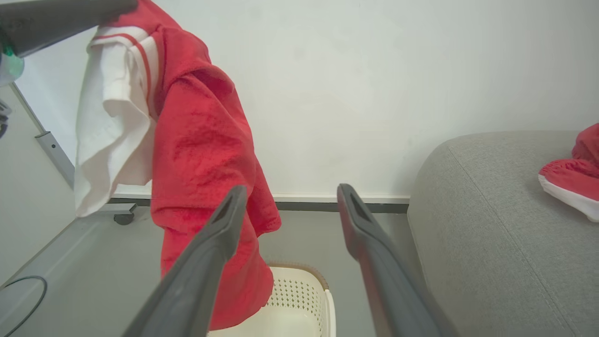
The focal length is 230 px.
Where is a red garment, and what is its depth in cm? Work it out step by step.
Position in the image: (204, 157)
Opposite edges: (153, 170), (253, 148)
Span in the image = √((253 - 153)² + (170 - 148)²) = 102 px
Real span ≈ 8.6 cm
Depth = focal length · real span / span in the image = 230 · 8.6 / 102 = 19.4 cm
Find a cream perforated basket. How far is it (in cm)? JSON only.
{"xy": [296, 315], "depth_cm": 54.5}
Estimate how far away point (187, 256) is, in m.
0.07
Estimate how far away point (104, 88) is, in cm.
14.5
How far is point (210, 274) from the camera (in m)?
0.07
